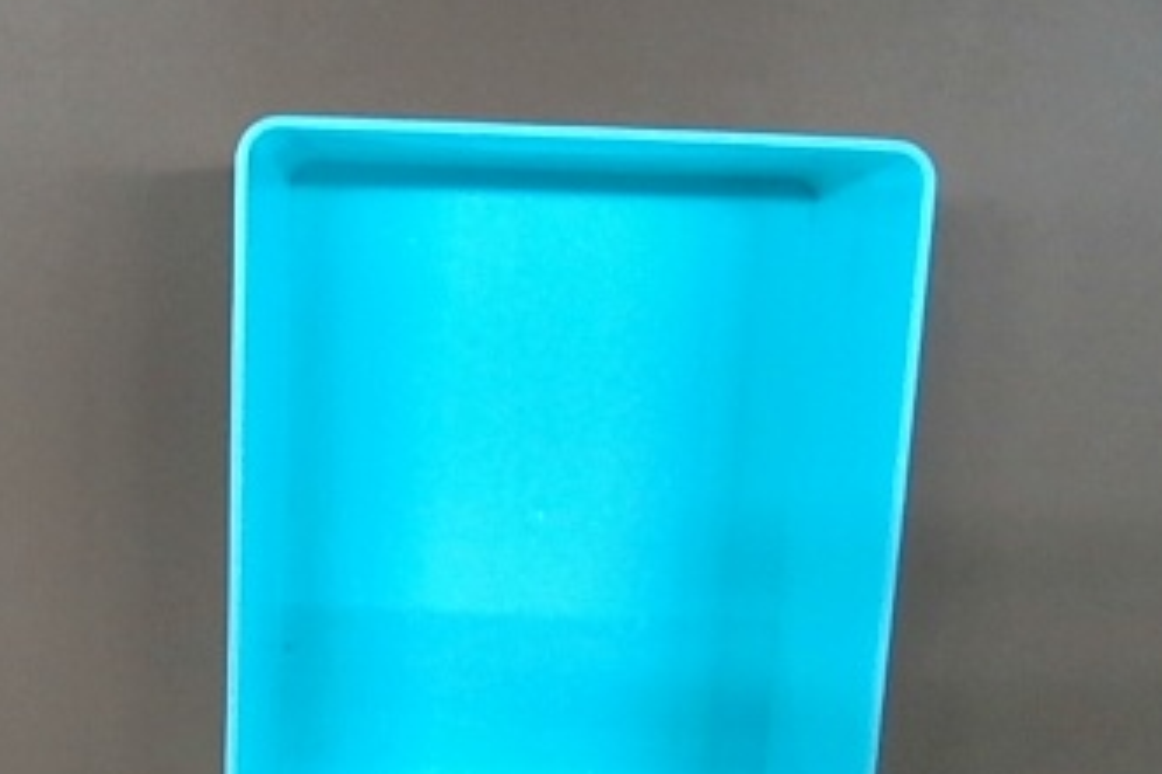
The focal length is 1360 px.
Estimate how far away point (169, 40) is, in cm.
54.9
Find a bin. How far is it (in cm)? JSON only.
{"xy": [551, 541], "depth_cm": 57.7}
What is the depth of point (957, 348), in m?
0.564
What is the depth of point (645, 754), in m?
0.590
